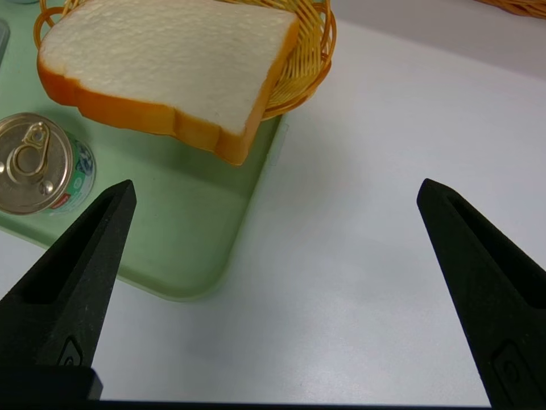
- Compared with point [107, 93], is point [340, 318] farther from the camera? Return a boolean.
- True
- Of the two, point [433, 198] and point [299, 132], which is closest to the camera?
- Of point [433, 198] and point [299, 132], the one in front from the camera's view is point [433, 198].
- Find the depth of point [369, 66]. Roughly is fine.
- Point [369, 66] appears at a camera distance of 10 in.
